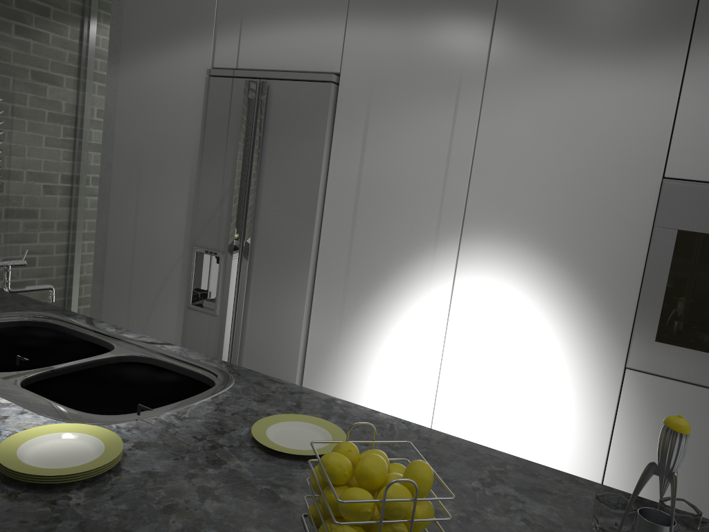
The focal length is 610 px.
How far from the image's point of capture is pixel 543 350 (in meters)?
2.40

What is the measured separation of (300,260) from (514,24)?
1.35 metres

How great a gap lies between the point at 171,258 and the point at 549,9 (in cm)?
220

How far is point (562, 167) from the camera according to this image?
232cm

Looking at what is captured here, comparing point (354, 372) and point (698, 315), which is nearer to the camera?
point (698, 315)

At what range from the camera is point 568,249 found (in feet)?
7.65

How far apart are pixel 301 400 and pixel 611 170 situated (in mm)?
1427

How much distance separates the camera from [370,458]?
1.00 metres

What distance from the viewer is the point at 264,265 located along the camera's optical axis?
9.75ft

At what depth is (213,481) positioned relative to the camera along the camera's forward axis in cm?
117

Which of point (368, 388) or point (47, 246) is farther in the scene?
point (47, 246)

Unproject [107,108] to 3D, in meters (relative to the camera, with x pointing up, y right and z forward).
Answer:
(0.89, -1.40, 3.48)

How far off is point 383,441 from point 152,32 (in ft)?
9.53

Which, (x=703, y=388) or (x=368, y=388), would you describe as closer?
(x=703, y=388)

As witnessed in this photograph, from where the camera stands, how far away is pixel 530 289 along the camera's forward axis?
2.41 meters

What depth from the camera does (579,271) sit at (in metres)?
2.32

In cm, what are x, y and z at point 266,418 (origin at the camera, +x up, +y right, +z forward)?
(-36, -21, 145)

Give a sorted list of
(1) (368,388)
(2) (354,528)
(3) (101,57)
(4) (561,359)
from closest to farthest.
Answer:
(2) (354,528) → (4) (561,359) → (1) (368,388) → (3) (101,57)

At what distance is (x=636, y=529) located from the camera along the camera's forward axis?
3.40 feet

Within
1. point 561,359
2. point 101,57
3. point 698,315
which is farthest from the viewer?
point 101,57

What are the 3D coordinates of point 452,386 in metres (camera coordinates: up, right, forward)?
(-0.51, 0.41, 2.59)

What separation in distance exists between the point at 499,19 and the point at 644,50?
552 mm

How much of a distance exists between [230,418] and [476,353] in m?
1.34
